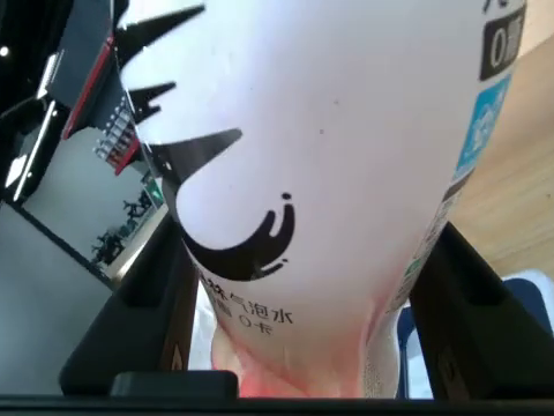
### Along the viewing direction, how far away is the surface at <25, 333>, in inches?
29.0 in

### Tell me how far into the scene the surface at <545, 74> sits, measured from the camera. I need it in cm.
36.8 cm

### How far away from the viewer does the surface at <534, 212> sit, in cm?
28.6 cm

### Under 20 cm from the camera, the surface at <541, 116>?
nope

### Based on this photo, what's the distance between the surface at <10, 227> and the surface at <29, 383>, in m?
0.470 m

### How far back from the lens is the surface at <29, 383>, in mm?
843 mm

